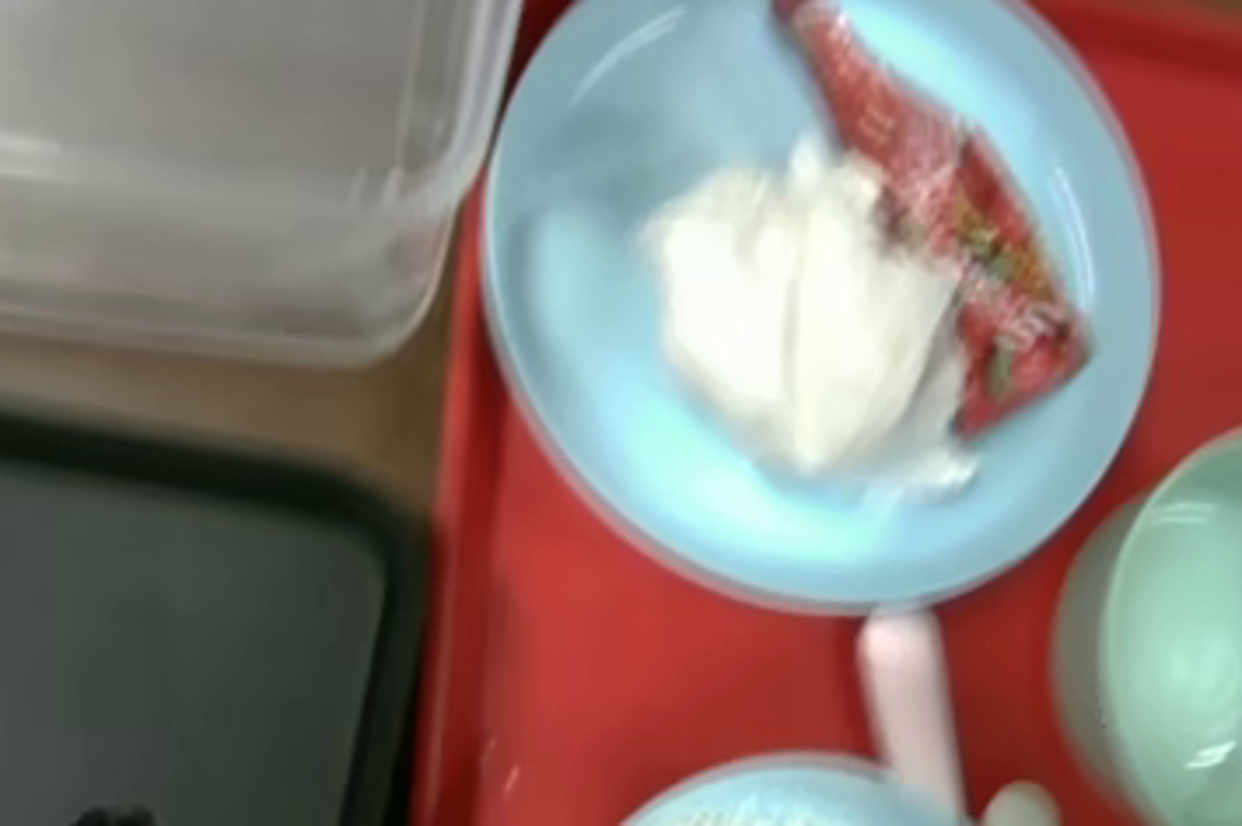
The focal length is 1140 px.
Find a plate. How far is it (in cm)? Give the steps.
Pixel: (666, 92)
Edge pixels: (568, 12), (1068, 512)
Apparent span = sqrt((1068 - 568)**2 + (512 - 12)**2) = 707 px
True span ~ 18.3 cm
Depth = focal length * true span / apparent span = 1140 * 18.3 / 707 = 29.5 cm
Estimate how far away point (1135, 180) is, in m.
0.318
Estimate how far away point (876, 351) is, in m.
0.291
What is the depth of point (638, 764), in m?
0.286
